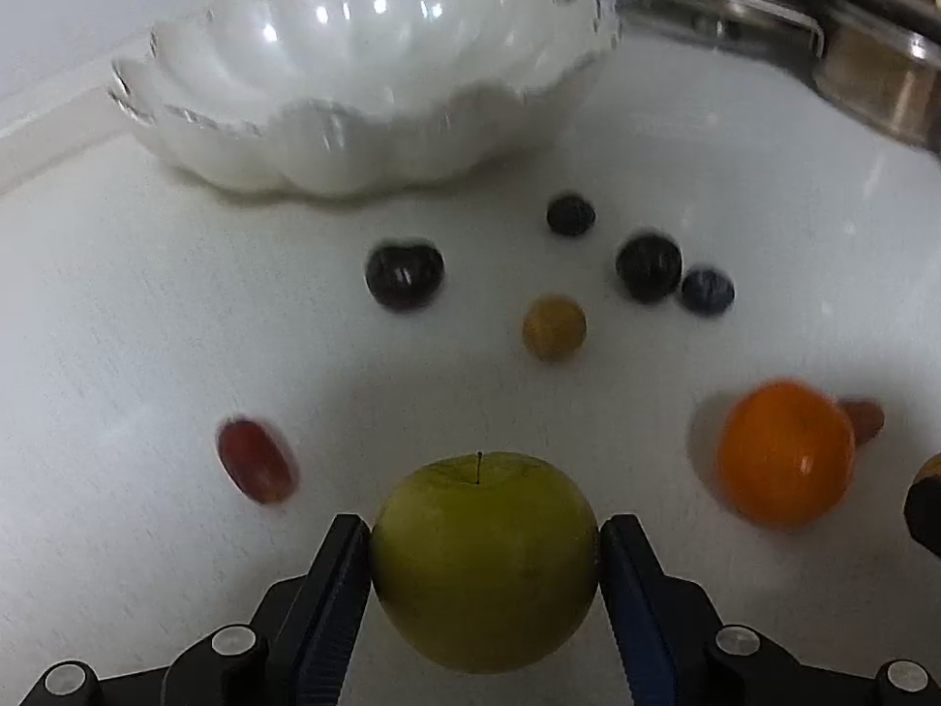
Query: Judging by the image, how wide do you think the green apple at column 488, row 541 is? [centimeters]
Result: The green apple at column 488, row 541: about 4.3 centimeters.
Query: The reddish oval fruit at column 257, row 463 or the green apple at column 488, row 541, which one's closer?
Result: The green apple is closest.
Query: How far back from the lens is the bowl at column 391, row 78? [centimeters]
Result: I'd say 36.4 centimeters.
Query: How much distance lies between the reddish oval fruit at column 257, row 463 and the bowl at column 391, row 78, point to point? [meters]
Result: Estimated: 0.299 meters.
